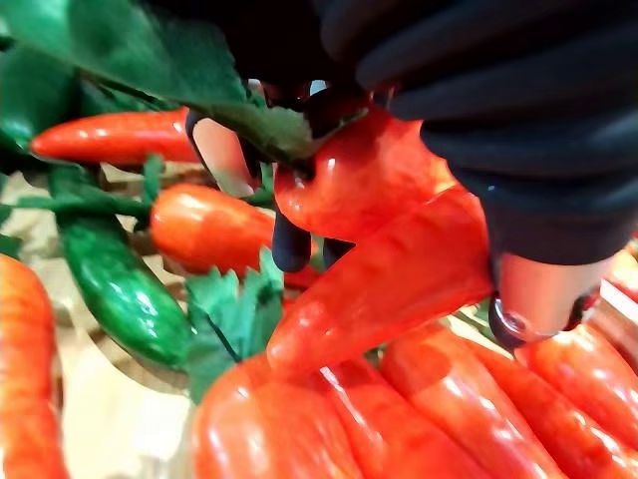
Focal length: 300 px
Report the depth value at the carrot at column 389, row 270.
7.8 cm

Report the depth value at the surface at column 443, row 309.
7.9 cm

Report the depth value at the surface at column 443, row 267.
7.6 cm

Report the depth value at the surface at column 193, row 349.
10.1 cm

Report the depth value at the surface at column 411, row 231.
7.8 cm

